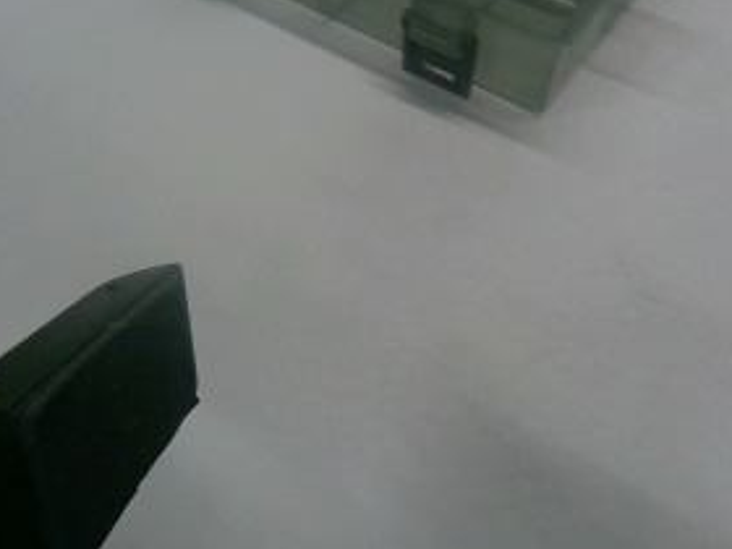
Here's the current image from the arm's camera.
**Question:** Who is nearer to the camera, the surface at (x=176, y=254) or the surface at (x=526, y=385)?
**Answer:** the surface at (x=526, y=385)

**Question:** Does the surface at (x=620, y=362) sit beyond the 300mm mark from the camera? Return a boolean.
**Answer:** false

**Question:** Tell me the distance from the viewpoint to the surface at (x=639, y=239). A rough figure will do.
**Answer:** 168mm

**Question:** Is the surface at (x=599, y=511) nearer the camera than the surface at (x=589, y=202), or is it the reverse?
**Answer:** the surface at (x=599, y=511)

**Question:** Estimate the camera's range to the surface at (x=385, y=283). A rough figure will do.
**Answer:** 169mm

